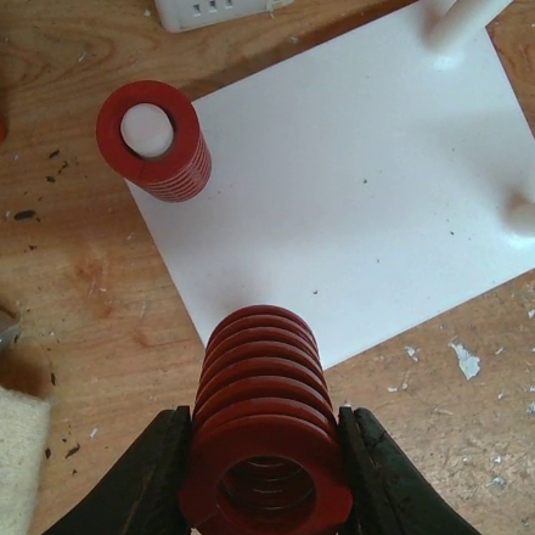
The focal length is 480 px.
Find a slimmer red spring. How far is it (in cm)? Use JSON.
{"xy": [266, 486], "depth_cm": 9.2}
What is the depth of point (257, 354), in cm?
10.0
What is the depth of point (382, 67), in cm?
19.2
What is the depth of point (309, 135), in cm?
19.1
